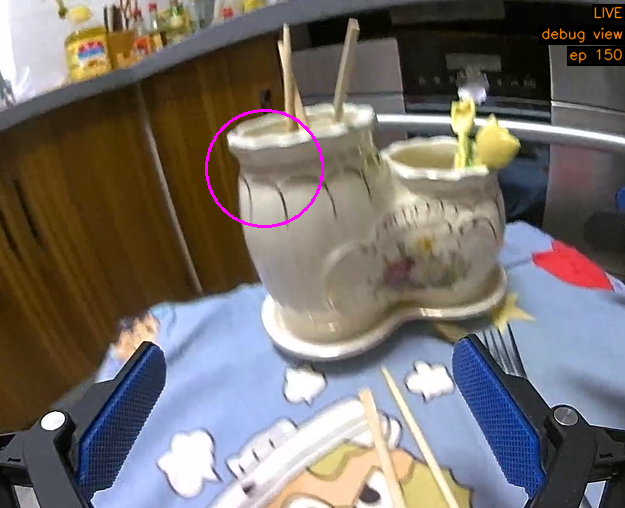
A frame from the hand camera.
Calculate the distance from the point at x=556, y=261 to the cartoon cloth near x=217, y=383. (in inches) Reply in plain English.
As the crow flies, the point at x=556, y=261 to the cartoon cloth near x=217, y=383 is 12.1 inches.
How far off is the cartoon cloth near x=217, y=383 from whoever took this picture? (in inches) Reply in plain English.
Judging by eye, the cartoon cloth near x=217, y=383 is 9.0 inches from the camera.
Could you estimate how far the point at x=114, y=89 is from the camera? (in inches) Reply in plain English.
The distance from the camera to the point at x=114, y=89 comes out to 27.3 inches.
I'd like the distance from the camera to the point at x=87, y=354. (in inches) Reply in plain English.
From the lens, the point at x=87, y=354 is about 30.8 inches away.
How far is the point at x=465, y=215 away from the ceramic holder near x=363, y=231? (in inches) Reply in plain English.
From the point at x=465, y=215 to the ceramic holder near x=363, y=231 it is 2.5 inches.
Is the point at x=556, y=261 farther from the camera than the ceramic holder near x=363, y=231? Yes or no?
yes
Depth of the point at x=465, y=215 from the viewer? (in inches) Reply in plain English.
Judging by eye, the point at x=465, y=215 is 7.6 inches from the camera.
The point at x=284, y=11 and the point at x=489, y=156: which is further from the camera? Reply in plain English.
Looking at the point at x=284, y=11 and the point at x=489, y=156, the one further back is the point at x=284, y=11.
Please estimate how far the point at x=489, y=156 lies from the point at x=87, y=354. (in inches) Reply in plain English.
Going straight from the point at x=489, y=156 to the point at x=87, y=354 covers 38.1 inches.
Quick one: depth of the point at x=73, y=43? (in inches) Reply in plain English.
The point at x=73, y=43 has a depth from the camera of 33.4 inches.
